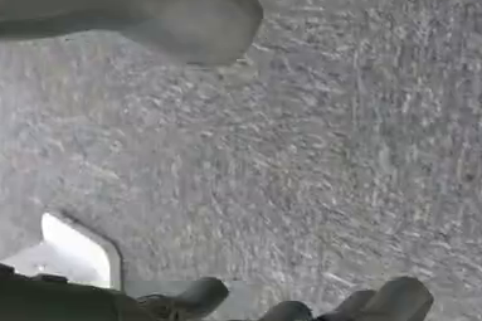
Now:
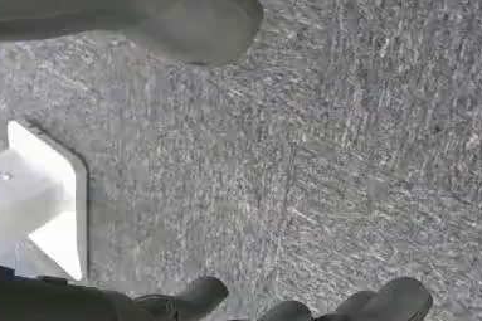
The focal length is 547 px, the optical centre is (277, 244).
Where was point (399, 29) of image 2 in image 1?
[419, 84]
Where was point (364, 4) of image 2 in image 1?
[381, 65]
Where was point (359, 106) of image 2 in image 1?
[387, 164]
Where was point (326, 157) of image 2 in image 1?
[358, 218]
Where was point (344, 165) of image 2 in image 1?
[377, 224]
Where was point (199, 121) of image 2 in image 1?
[227, 195]
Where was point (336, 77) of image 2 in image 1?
[360, 138]
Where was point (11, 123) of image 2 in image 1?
[45, 216]
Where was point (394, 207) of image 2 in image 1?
[434, 261]
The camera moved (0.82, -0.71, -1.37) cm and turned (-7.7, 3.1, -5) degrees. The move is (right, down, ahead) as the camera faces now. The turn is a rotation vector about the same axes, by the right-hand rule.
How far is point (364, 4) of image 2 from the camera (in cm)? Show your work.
In image 1: (381, 65)
Lens distortion: small
With the camera's turn undone = (381, 65) rotated by (7.7, -3.1, 5) degrees = (375, -9)
Shift in y = -9 - 4 = -13 px
Pixels from centre = -9 - 244 = -253 px
Depth = (focal length * move down - pixels from centre * move ahead) / shift = (547 * (-0.71) - (-253) * (-1.37)) / (-13) = (-388.37 - 346.61) / (-13) = -734.98 / (-13) = 56.5 cm
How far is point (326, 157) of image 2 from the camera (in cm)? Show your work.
In image 1: (358, 218)
Lens distortion: small
With the camera's turn undone = (358, 218) rotated by (7.7, -3.1, 5) degrees = (334, 150)
Shift in x = 334 - 326 = 8 px, too small to triangulate
Depth by eye ≈ 66.5 cm
